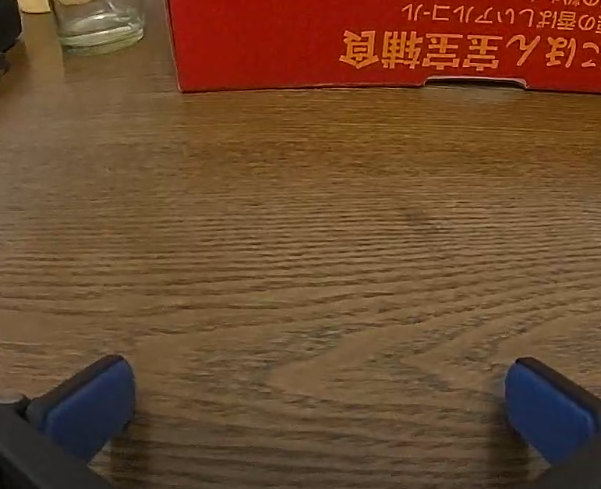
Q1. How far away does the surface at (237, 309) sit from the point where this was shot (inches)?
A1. 7.1 inches.

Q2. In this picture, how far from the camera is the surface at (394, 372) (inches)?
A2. 6.3 inches.

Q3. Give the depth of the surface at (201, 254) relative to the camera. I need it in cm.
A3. 20.0 centimetres.

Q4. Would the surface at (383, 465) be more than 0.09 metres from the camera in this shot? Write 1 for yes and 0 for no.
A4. 1

